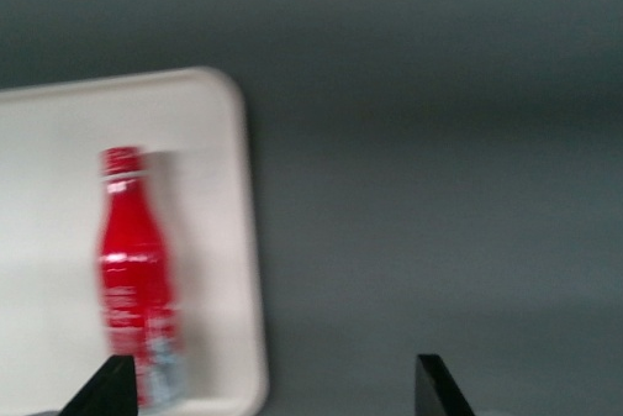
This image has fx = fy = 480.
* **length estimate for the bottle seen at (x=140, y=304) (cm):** 20.2
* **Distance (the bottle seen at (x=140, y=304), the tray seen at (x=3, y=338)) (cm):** 14.4
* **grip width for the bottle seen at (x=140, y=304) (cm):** 4.9
